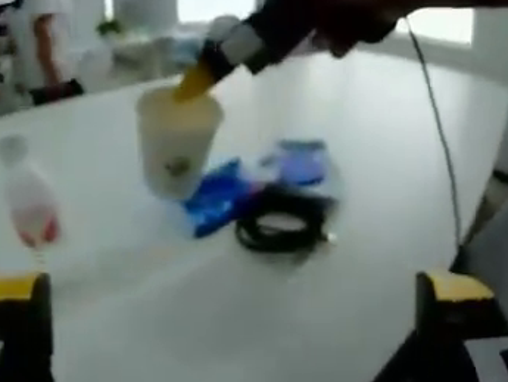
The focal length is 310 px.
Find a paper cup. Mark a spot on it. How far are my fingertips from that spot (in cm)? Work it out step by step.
Where the fingertips would meet: at (222, 269), depth ≈ 12.4 cm
Paper cup: at (175, 132), depth ≈ 23.4 cm
Forward = object depth − fingertip depth = 23.4 − 12.4 = 11.0 cm
Right of the fingertips ≈ -3.7 cm
Down from the fingertips ≈ -6.3 cm
Distance = √(forward² + right² + down²) = √(11.0² + (-3.7)² + (-6.3)²) = 13.2 cm
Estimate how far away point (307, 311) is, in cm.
26.5
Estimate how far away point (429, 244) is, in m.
0.327
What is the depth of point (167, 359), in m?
0.221
